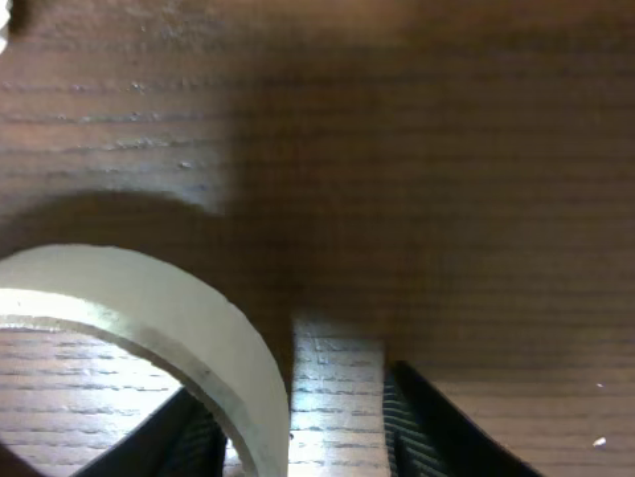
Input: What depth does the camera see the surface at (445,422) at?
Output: 0.070 meters
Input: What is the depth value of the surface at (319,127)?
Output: 0.083 meters
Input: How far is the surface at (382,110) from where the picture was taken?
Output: 0.082 meters
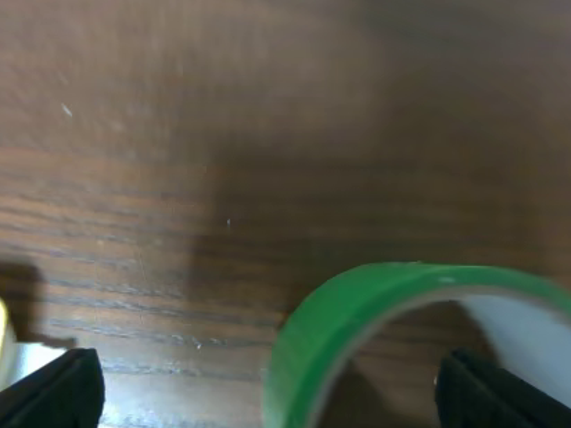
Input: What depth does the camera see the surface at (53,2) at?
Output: 0.148 meters
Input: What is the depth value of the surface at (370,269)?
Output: 0.148 meters
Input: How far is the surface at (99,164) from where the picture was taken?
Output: 0.145 meters
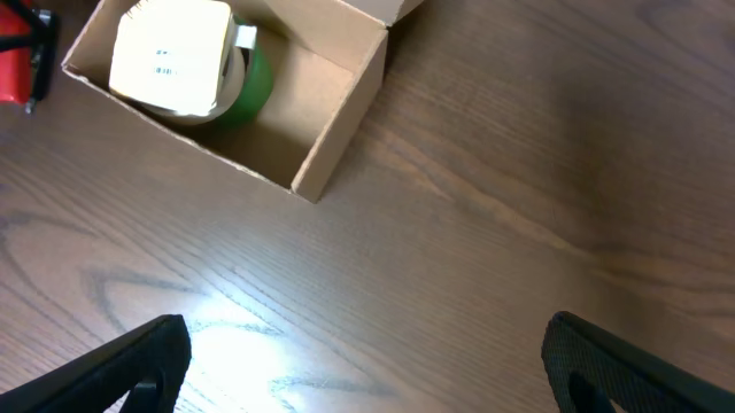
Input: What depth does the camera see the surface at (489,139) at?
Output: 0.355 meters
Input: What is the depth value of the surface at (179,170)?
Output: 0.355 meters
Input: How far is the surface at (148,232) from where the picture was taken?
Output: 0.350 meters
